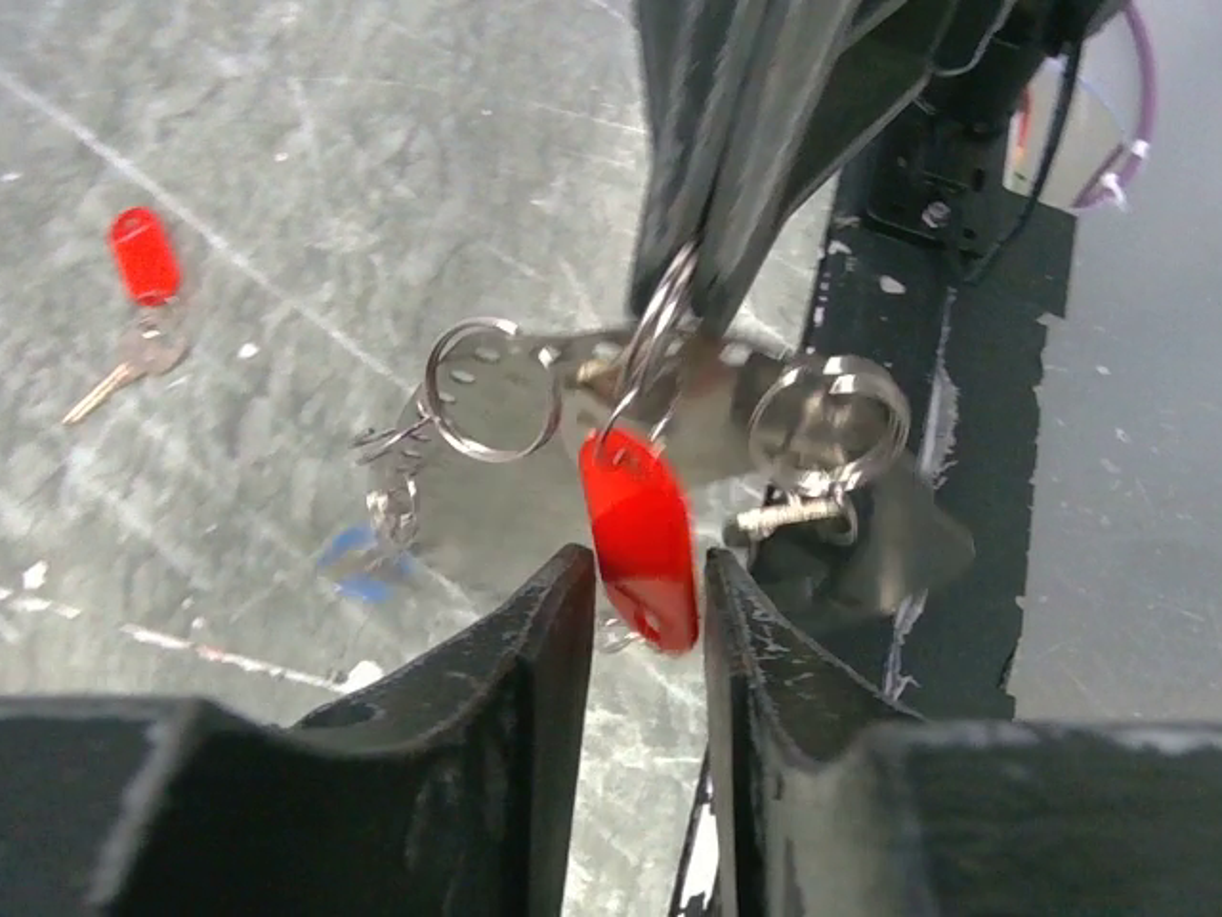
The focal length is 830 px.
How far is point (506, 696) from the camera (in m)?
0.084
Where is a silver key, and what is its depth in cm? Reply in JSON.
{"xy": [151, 348], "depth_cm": 33.1}
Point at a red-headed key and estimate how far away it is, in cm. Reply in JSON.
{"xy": [140, 247], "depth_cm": 33.8}
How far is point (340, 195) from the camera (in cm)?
37.0
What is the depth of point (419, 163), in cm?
38.2
